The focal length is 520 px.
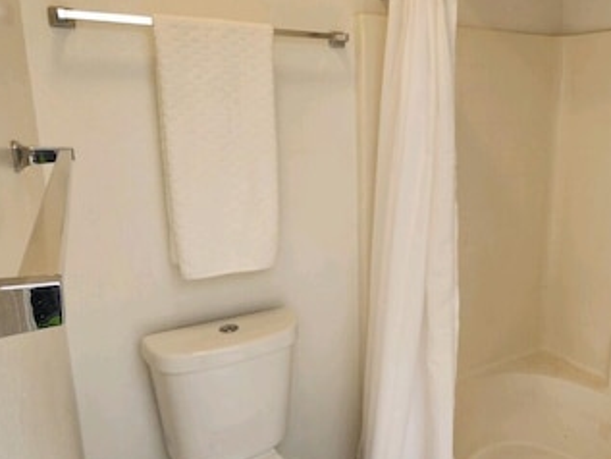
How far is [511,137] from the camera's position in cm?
187

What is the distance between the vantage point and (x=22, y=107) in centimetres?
117

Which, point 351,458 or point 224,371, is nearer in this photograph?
point 224,371

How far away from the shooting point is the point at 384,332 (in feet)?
4.91

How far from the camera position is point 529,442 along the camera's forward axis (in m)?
1.92

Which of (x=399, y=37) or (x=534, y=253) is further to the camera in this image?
(x=534, y=253)

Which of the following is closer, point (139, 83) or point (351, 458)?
point (139, 83)

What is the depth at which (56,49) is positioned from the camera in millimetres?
1385

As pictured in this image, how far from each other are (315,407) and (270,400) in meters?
0.32

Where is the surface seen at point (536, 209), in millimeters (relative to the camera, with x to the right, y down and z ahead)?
(964, -84, 1991)

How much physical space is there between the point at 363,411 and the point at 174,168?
109 centimetres

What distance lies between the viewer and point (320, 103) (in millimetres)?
1625

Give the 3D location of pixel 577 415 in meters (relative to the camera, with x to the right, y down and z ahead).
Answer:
(1.05, 0.72, 1.85)

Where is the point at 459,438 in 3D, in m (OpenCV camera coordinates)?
(0.58, 0.77, 1.85)

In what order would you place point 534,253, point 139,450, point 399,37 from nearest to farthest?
point 399,37
point 139,450
point 534,253

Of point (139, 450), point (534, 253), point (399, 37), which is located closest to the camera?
point (399, 37)

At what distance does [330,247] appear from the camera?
1.75m

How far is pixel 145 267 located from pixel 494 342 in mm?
1350

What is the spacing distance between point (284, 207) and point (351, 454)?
3.20 feet

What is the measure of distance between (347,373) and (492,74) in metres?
1.20

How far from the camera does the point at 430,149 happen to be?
134 centimetres

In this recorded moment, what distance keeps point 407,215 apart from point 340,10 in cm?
68

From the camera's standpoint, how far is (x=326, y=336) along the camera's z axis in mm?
1804
